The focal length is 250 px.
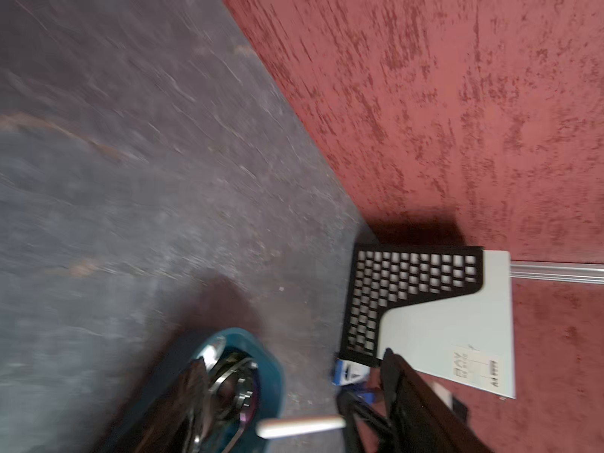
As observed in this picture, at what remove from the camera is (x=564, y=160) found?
410mm

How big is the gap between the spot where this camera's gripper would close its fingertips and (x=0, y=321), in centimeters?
22.4

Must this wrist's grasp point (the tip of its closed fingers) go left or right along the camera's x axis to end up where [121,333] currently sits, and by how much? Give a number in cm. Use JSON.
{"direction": "left", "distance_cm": 16.7}

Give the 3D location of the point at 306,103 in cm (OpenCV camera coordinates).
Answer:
(0.7, -20.8, 46.0)

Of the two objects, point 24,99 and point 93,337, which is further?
point 93,337

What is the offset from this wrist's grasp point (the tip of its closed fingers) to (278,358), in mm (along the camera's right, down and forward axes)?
(-36, 153, 326)

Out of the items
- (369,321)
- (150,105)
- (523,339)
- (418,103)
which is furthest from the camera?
(523,339)

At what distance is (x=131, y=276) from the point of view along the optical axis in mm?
242

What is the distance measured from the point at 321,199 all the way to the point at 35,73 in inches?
16.89

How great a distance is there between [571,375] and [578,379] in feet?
0.039

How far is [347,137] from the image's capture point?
1.637ft

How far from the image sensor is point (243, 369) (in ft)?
1.008

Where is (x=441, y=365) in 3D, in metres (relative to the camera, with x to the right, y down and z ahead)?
(0.268, 0.250, 0.497)

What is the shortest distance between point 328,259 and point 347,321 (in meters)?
0.159

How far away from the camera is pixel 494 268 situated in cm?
49.2

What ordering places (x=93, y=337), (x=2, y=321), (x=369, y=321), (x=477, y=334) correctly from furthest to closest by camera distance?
(x=369, y=321) > (x=477, y=334) > (x=93, y=337) > (x=2, y=321)

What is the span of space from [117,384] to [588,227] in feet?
2.644

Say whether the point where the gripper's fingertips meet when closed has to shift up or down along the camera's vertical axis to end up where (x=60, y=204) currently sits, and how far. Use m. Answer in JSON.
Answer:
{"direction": "up", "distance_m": 0.067}

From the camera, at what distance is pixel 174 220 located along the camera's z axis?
27.8 centimetres

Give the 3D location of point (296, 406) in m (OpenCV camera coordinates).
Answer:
(-0.011, 0.303, 0.460)

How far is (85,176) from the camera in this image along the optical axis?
8.39 inches

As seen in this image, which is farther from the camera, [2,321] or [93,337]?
[93,337]

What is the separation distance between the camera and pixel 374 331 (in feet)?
1.874

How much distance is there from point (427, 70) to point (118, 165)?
15.59 inches

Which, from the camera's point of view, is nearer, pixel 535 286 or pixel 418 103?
pixel 418 103

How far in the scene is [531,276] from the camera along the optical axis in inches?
26.97

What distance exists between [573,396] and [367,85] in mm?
750
